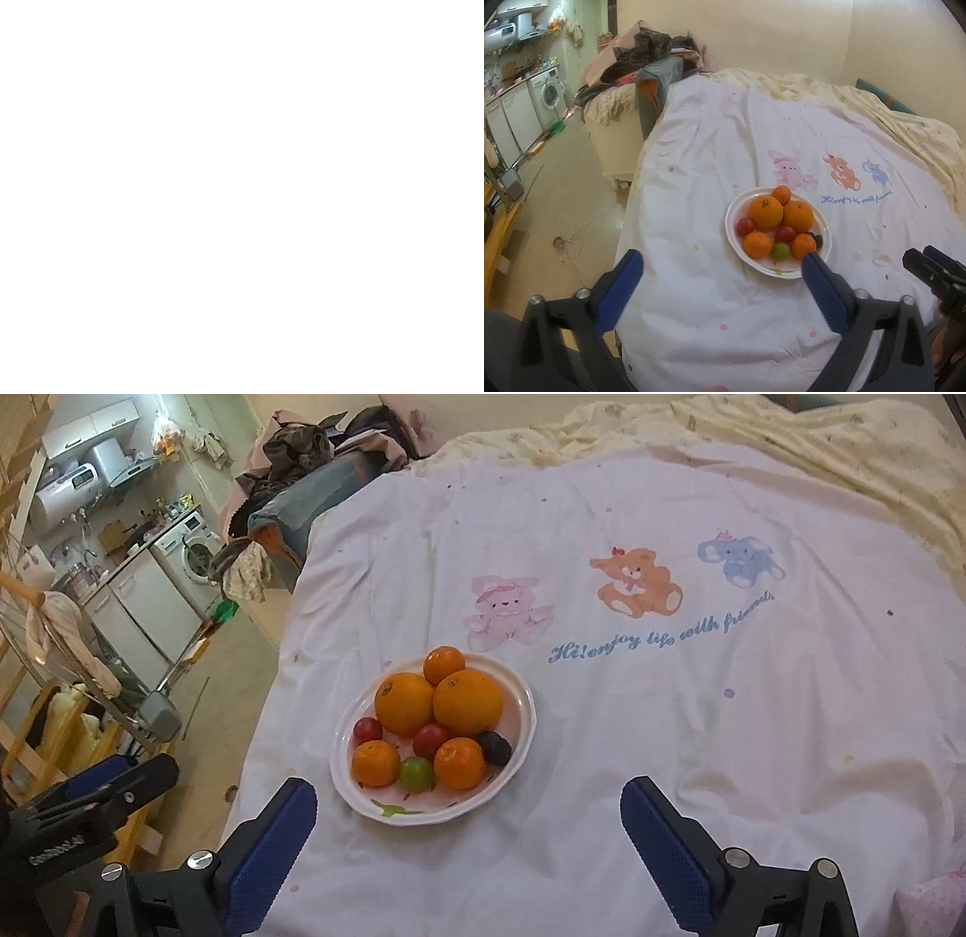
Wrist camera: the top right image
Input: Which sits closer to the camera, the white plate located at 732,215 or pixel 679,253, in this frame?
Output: Pixel 679,253
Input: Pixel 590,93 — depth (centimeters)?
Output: 59.9 cm
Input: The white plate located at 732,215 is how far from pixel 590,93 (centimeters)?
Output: 78.6 cm
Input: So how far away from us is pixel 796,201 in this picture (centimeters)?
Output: 34.3 cm
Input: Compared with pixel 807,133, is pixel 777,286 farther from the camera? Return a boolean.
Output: False
